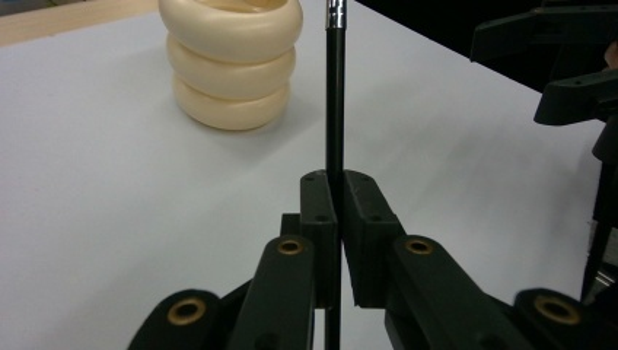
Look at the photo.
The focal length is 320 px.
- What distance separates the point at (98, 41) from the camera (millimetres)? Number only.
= 319
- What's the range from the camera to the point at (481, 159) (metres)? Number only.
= 0.322
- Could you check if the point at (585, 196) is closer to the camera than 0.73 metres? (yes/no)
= yes
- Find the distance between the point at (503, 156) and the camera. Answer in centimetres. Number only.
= 33.1
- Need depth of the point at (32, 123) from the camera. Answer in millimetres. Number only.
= 239
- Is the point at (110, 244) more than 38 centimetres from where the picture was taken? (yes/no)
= no
